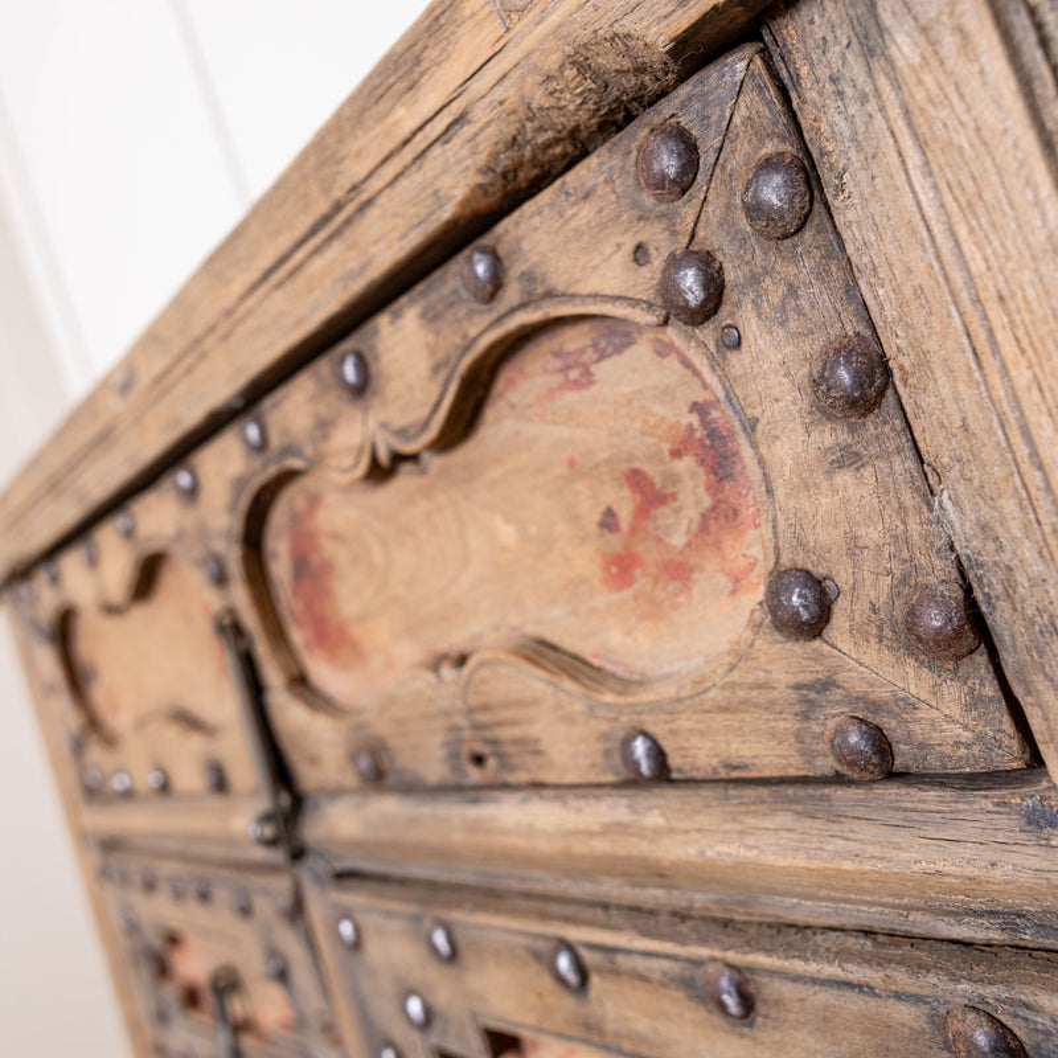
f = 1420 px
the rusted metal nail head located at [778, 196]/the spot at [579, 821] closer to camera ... The rusted metal nail head located at [778, 196]
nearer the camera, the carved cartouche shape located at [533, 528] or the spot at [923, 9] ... The spot at [923, 9]
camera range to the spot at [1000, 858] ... 341 mm
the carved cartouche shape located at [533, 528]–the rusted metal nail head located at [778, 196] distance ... 140 mm
